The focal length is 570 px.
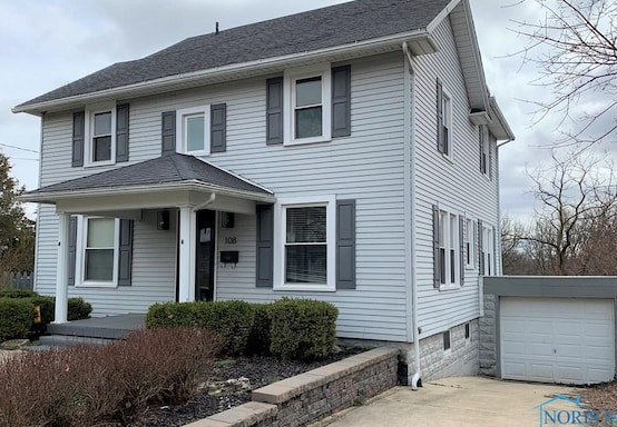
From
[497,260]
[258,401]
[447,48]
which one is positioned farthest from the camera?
[497,260]

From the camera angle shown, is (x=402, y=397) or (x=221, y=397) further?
(x=402, y=397)

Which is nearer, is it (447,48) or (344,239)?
(344,239)

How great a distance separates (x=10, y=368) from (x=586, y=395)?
8.92m

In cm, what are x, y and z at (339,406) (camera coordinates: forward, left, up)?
(685, -37, -231)

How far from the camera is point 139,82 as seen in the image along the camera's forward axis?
11.2 m

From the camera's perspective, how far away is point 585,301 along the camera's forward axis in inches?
491

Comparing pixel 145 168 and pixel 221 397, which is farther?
pixel 145 168

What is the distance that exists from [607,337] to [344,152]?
24.0 feet

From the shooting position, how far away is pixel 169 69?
11.6m

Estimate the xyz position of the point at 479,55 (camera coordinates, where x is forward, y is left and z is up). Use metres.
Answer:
(13.09, -3.95, 3.67)

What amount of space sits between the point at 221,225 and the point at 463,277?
5.54 m

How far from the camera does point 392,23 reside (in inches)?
375

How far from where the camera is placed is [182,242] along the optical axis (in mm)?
8978

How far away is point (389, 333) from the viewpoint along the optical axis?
901 cm

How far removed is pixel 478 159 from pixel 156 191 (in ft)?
30.1

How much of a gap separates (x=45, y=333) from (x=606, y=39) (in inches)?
401

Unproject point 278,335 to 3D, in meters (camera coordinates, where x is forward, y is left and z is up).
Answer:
(8.01, 0.41, -1.71)

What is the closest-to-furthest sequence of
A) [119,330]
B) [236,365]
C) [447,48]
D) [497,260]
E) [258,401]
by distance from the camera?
1. [258,401]
2. [236,365]
3. [119,330]
4. [447,48]
5. [497,260]

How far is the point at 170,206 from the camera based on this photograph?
9.07 metres

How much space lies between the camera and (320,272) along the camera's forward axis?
970cm

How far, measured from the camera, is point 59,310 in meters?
10.3

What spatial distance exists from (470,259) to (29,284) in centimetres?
1092
